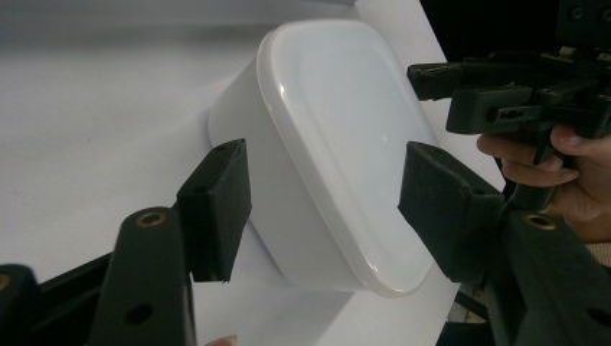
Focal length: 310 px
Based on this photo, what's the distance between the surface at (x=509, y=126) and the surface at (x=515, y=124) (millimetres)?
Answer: Roughly 3 mm.
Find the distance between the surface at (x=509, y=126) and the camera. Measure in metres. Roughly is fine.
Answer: That's 0.16 m.
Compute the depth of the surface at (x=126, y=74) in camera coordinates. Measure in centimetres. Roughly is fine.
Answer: Somewhere near 14 cm.
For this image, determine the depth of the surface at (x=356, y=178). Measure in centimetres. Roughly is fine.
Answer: That's 13 cm.
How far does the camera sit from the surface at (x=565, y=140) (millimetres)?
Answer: Somewhere near 162 mm.
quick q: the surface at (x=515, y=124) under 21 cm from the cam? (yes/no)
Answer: yes
